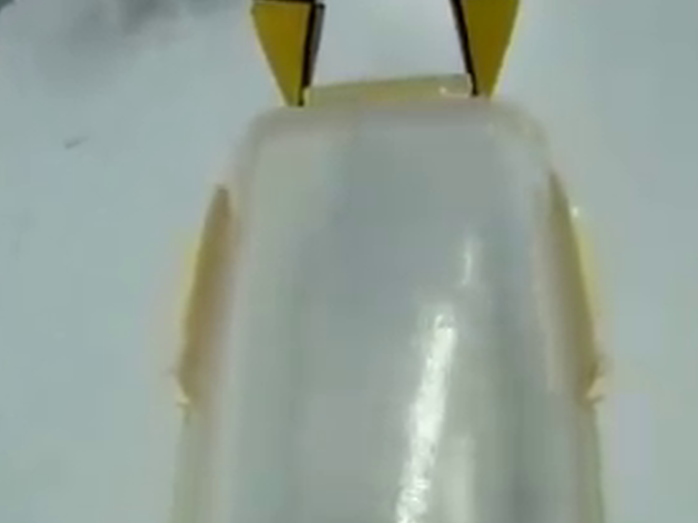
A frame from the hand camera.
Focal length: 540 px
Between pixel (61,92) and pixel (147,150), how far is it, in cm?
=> 21.3 cm
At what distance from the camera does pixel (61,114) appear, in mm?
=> 464 mm
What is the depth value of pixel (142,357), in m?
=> 0.278 m
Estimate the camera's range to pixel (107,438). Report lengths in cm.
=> 25.3 cm
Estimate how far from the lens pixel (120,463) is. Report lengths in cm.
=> 24.3 cm
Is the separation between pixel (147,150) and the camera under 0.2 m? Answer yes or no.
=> no
